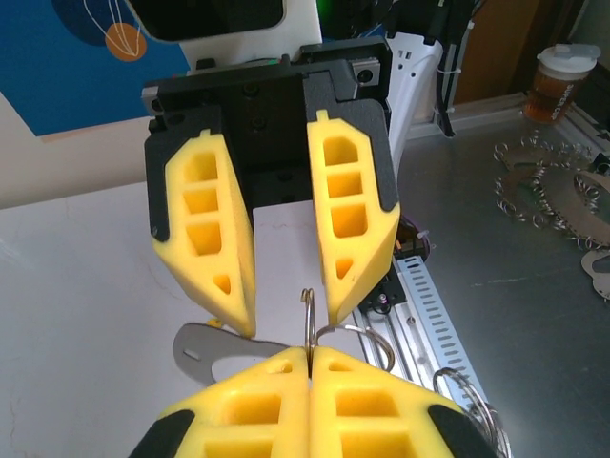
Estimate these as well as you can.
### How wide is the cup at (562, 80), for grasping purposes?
I'd estimate 3 in.

